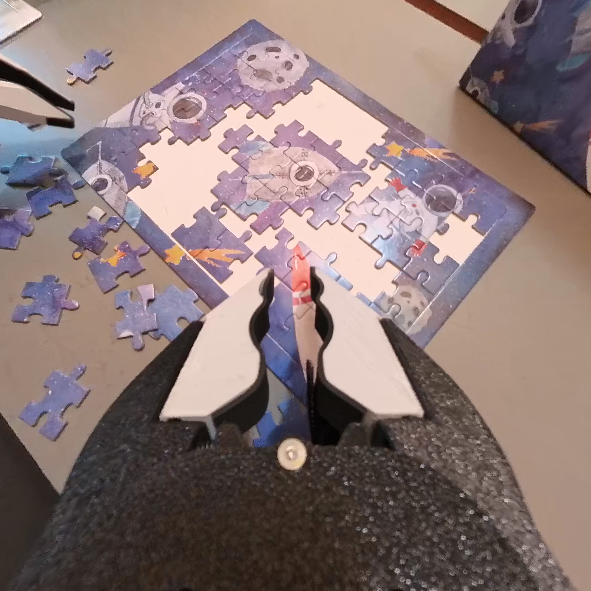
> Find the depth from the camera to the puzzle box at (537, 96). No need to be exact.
I'd say 18 cm.
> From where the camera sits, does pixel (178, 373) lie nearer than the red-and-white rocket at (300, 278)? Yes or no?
Yes
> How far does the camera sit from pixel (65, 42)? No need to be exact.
Its depth is about 23 cm.
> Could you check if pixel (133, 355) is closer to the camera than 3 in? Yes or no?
No
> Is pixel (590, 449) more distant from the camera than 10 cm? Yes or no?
Yes
